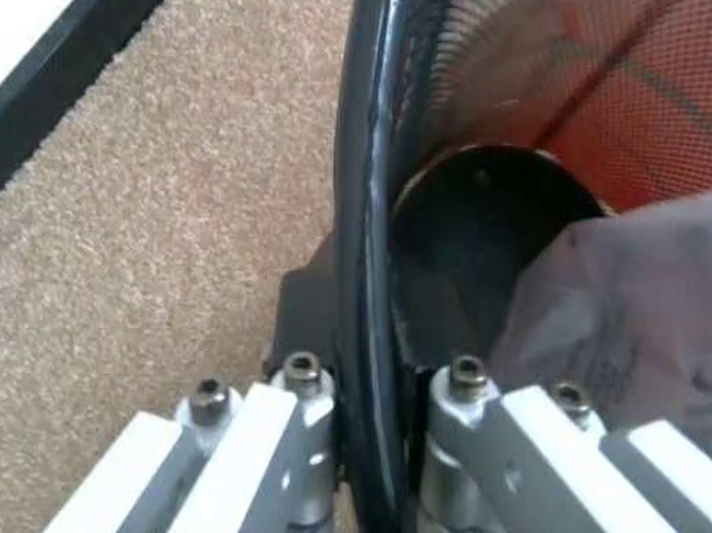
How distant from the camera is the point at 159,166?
0.326 m

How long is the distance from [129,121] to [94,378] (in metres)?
0.140

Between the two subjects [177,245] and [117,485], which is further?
[177,245]

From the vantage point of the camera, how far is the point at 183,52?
33.4 cm

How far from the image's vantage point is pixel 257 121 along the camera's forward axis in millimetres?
337

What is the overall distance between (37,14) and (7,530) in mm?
255

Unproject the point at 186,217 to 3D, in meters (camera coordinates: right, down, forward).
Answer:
(-0.123, -0.026, 0.325)

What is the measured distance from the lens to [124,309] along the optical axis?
0.315 m

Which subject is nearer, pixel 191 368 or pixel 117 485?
pixel 117 485

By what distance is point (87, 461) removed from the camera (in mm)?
304

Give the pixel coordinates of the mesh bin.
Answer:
(552, 76)

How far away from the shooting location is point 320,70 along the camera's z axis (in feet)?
1.136

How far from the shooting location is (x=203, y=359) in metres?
0.317

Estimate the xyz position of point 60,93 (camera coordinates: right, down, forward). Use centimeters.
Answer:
(-20.6, -9.1, 30.5)

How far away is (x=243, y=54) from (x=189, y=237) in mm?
110

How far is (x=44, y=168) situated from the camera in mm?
315

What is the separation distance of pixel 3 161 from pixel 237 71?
16.8 centimetres

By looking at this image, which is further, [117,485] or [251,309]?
[251,309]
